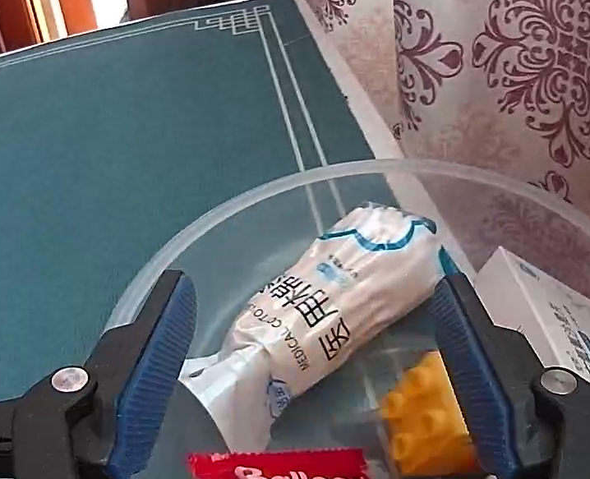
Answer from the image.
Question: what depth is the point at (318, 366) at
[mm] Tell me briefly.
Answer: The point at (318, 366) sits 178 millimeters from the camera.

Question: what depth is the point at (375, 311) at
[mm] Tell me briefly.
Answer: The point at (375, 311) sits 191 millimeters from the camera.

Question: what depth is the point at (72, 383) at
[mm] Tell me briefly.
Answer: The point at (72, 383) sits 80 millimeters from the camera.

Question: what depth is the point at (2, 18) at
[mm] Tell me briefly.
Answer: The point at (2, 18) sits 1337 millimeters from the camera.

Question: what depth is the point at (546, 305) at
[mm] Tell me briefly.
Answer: The point at (546, 305) sits 165 millimeters from the camera.

